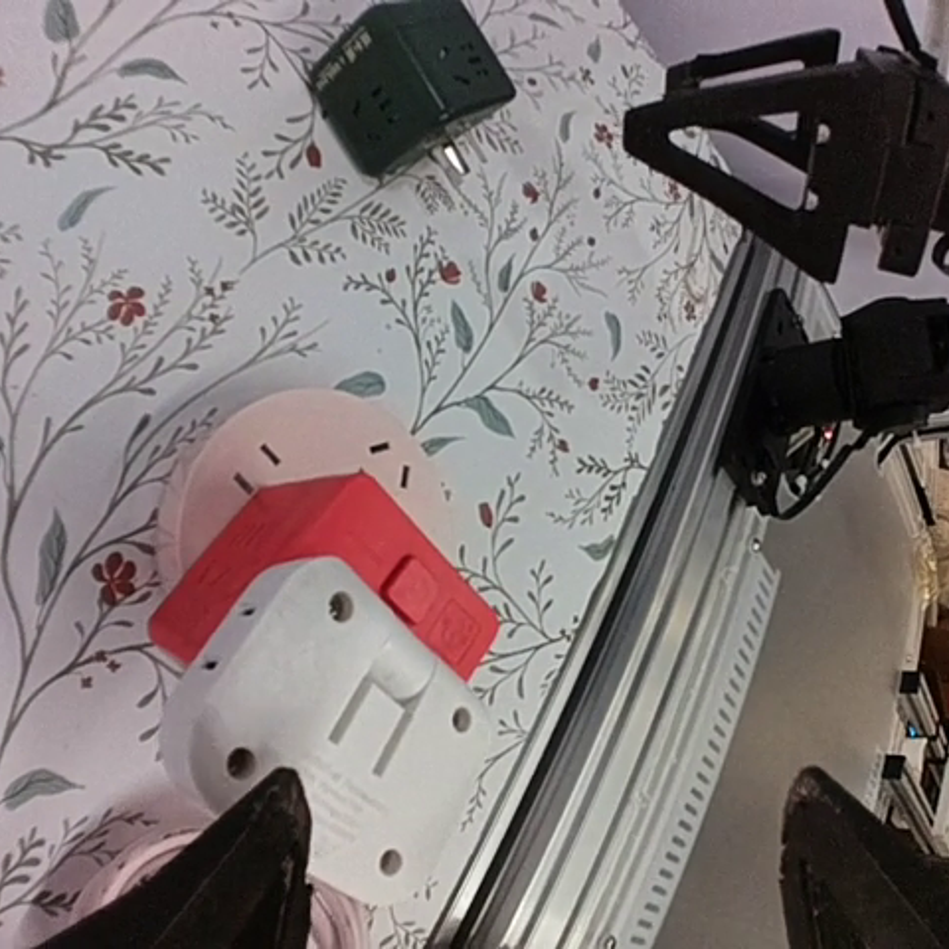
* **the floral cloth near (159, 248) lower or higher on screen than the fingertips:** higher
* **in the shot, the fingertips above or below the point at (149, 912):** above
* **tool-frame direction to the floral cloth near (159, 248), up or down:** up
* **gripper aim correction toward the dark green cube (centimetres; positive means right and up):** [-5.0, 12.7]
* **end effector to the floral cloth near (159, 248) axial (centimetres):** 14.8
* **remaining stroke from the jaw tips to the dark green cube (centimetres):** 19.7
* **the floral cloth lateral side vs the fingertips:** left
